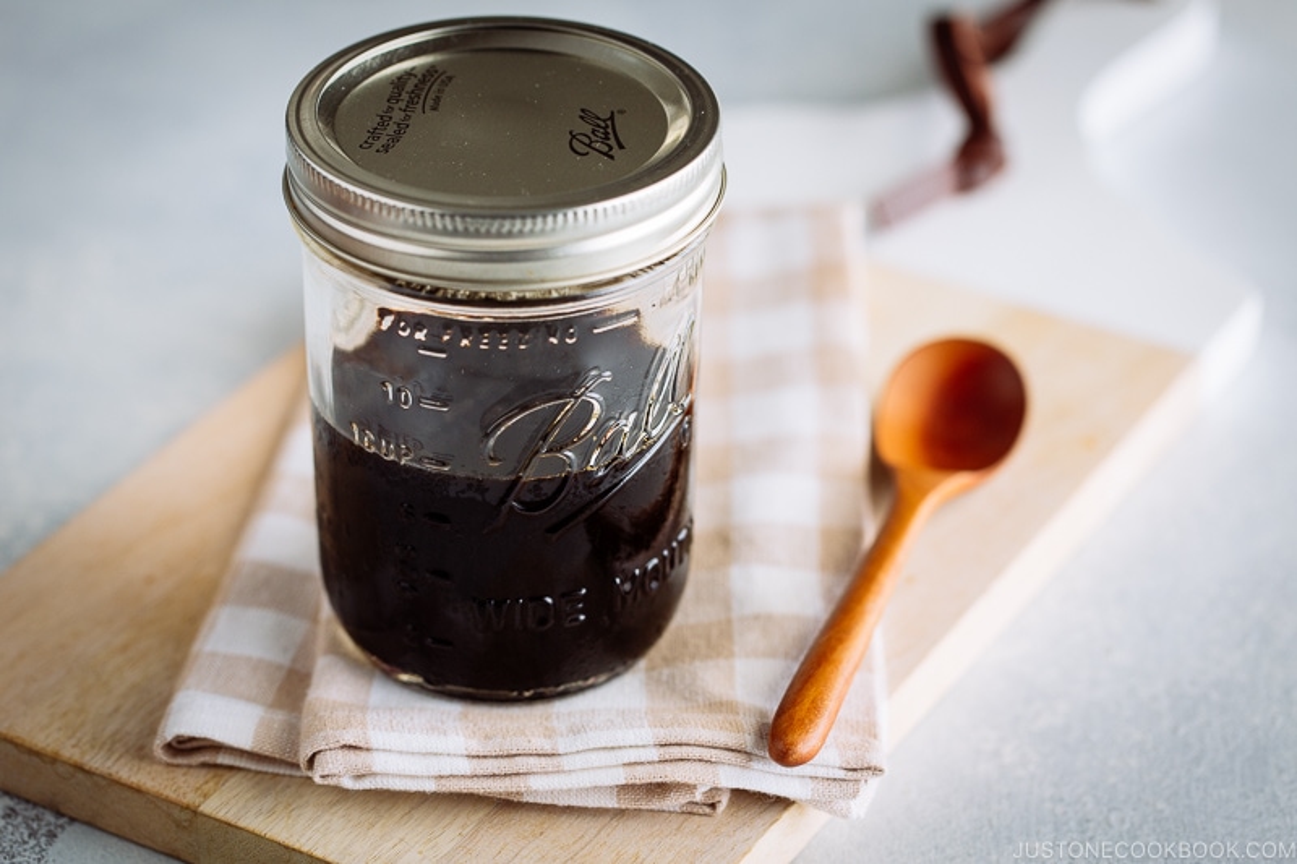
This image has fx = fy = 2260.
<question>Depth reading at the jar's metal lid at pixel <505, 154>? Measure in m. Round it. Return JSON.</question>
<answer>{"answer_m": 0.46}</answer>
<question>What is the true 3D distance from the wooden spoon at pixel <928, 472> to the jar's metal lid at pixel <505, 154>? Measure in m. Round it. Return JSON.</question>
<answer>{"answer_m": 0.17}</answer>
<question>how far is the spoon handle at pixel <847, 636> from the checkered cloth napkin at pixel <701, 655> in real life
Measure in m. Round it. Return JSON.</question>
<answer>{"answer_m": 0.04}</answer>
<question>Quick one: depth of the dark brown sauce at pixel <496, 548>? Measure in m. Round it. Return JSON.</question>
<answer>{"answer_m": 0.48}</answer>
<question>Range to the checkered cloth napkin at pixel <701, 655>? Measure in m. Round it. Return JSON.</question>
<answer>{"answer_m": 0.52}</answer>
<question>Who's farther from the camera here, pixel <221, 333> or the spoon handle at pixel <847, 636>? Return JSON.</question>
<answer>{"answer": "pixel <221, 333>"}</answer>
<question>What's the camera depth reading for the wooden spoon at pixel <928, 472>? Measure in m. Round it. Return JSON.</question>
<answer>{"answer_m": 0.57}</answer>
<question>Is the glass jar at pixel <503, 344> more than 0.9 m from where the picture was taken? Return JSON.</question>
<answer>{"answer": false}</answer>
